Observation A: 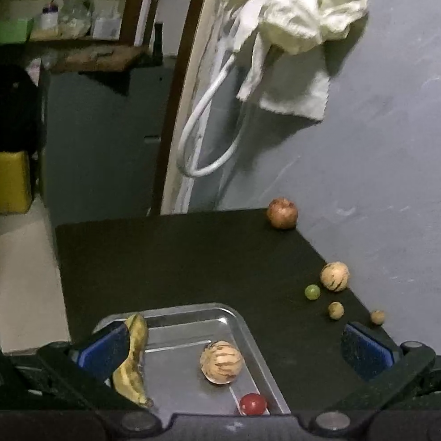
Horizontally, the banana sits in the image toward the left.
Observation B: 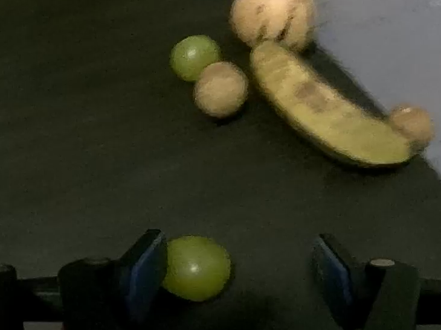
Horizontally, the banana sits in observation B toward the right.
